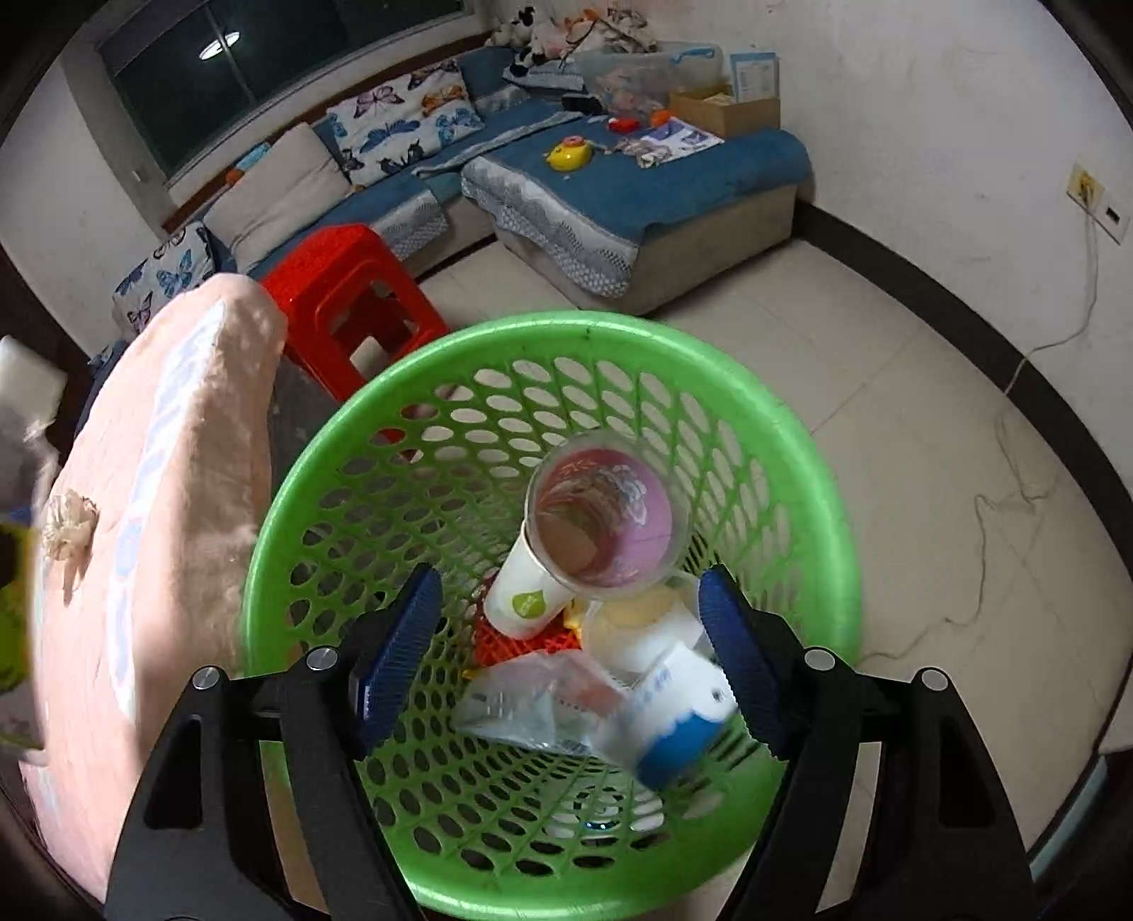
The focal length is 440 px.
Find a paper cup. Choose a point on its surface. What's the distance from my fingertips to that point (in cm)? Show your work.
Where the fingertips would meet: pixel (574, 578), depth ≈ 12.9 cm
Paper cup: pixel (532, 588), depth ≈ 29.6 cm
Ahead = object depth - fingertip depth = 29.6 - 12.9 = 16.7 cm
Right of the fingertips ≈ -2.8 cm
Down from the fingertips ≈ 5.5 cm
Straight-line distance = √(ahead² + right² + down²) = √(16.7² + (-2.8)² + 5.5²) = 17.8 cm
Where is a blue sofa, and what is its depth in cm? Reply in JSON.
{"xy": [637, 190], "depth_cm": 81.9}
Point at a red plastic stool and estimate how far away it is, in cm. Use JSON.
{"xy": [348, 298], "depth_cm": 75.6}
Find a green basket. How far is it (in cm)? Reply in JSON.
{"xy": [353, 453], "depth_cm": 22.6}
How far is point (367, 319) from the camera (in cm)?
104.1
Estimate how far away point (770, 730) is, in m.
0.064
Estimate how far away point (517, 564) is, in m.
0.303
